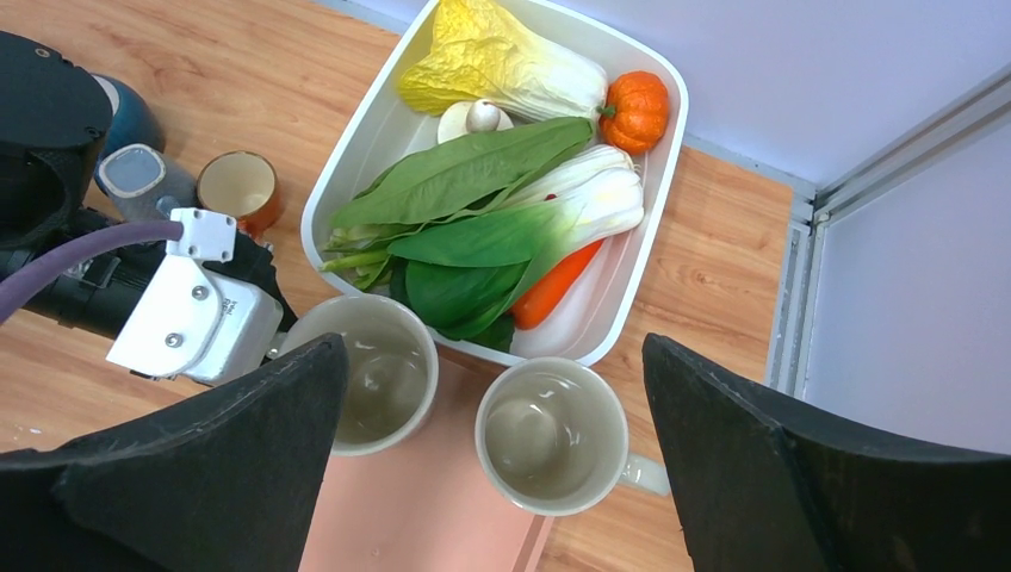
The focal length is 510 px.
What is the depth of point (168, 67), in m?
0.520
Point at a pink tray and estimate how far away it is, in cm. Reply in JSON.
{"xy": [411, 515], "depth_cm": 40.7}
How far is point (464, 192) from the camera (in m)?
0.433
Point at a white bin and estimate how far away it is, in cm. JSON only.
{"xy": [391, 131], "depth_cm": 50.0}
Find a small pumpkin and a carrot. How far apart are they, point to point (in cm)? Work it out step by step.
Small pumpkin: pixel (637, 110), depth ≈ 49.0 cm
Carrot: pixel (535, 304), depth ≈ 45.0 cm
Offset across the image ≈ 21.0 cm
Depth offset = 49.0 − 45.0 = 4.0 cm
Total distance = √(offset across the image² + depth offset²) = √(21.0² + 4.0²) = 21.4 cm
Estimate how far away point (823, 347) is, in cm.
54.5
